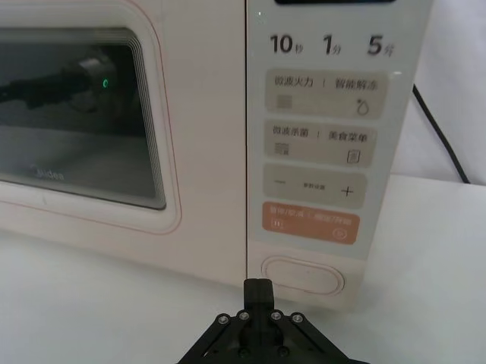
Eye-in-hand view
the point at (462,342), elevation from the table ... 0 mm
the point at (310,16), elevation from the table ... 204 mm
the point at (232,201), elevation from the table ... 96 mm
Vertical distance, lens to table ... 202 mm
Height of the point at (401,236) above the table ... 0 mm
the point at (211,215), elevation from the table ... 82 mm
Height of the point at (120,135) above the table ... 132 mm
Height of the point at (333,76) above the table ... 178 mm
